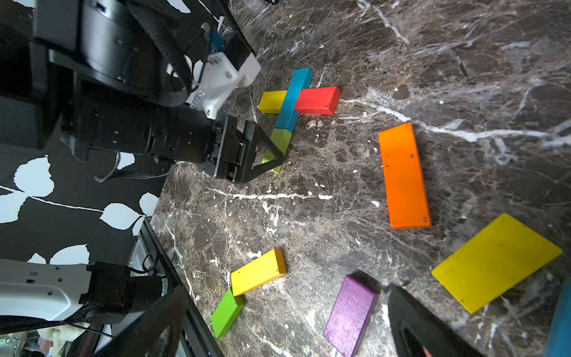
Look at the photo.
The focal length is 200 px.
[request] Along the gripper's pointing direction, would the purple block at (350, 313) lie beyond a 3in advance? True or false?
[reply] False.
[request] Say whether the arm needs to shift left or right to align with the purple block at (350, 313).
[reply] Horizontally, the purple block at (350, 313) is offset from the gripper to the right.
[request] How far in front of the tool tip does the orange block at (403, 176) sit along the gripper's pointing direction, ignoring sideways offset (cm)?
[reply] The along-axis distance from the fingertips to the orange block at (403, 176) works out to 10cm.
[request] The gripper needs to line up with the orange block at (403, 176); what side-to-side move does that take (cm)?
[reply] Relative to the jaws, the side-to-side position of the orange block at (403, 176) is 11cm right.
